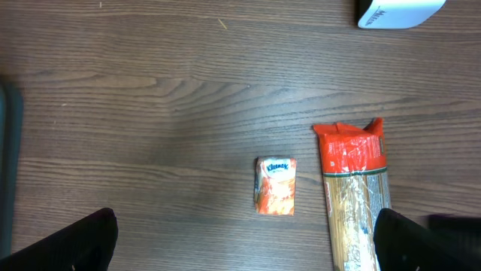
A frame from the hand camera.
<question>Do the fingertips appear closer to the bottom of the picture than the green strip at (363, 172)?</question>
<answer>Yes</answer>
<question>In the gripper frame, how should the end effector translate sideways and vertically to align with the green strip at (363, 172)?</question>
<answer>Right by 16.0 cm, then down by 11.1 cm</answer>
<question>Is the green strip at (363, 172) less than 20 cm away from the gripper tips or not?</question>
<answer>No</answer>
